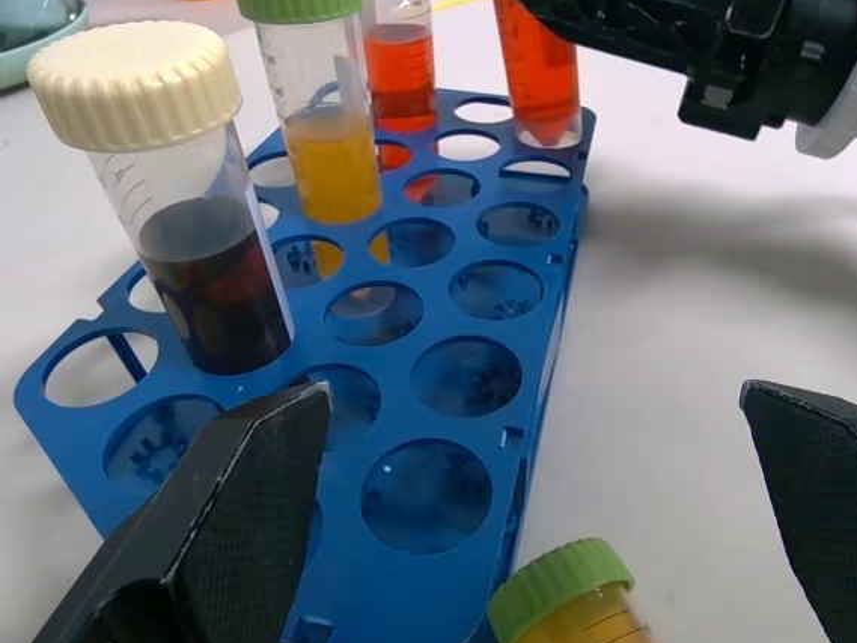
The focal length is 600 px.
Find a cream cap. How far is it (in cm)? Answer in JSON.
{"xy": [148, 85], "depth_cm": 11.6}
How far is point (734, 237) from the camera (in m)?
0.267
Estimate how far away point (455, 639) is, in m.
0.111
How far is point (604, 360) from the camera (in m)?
0.218
